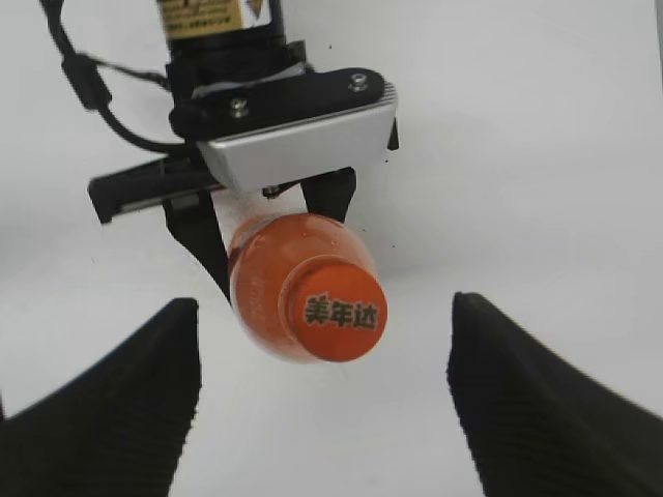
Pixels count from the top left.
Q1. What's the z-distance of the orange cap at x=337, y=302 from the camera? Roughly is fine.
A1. 14 cm

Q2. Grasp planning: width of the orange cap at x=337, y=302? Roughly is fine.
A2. 3 cm

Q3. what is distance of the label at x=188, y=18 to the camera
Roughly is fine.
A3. 22 cm

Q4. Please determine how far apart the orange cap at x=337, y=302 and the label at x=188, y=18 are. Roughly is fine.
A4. 14 cm

